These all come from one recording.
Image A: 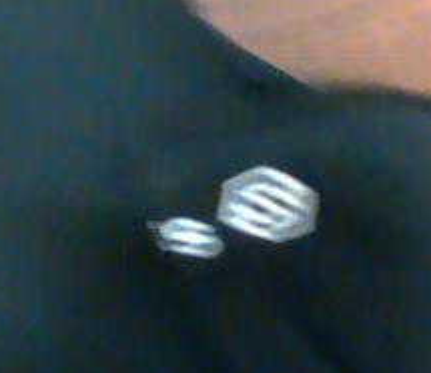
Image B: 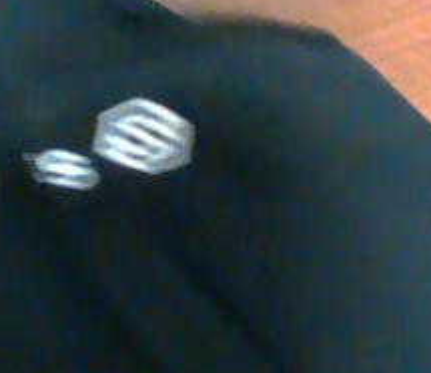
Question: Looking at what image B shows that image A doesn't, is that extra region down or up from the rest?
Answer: down

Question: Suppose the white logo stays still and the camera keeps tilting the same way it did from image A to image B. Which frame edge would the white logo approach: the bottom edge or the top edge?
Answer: the top edge

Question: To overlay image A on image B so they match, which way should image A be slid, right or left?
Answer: left

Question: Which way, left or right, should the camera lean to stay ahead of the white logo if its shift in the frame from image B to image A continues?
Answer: right

